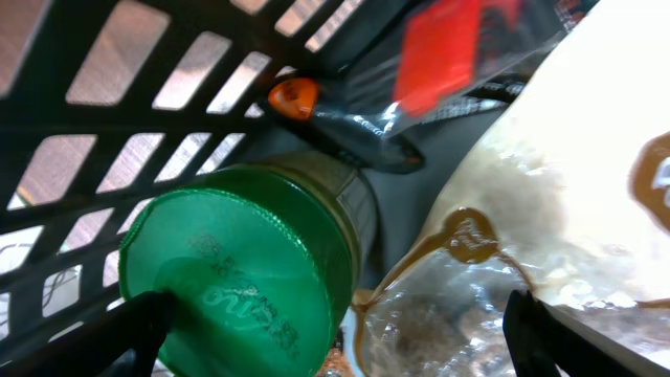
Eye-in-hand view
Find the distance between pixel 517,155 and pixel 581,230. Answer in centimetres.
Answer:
3.5
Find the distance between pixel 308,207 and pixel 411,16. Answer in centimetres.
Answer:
8.3
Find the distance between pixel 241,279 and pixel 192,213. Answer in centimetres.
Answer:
2.1
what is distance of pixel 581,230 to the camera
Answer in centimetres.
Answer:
12.0
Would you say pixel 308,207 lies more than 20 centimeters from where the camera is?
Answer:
Nope
